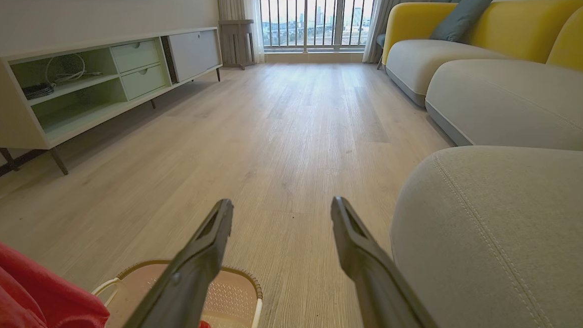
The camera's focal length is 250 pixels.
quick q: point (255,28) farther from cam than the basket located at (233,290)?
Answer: Yep.
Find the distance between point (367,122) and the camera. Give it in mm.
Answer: Approximately 1587 millimetres.
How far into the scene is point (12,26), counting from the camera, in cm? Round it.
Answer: Approximately 108 centimetres.
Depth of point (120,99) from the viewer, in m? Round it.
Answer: Approximately 1.43 metres.
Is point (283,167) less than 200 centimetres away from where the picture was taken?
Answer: Yep.
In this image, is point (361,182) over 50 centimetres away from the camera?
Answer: Yep.
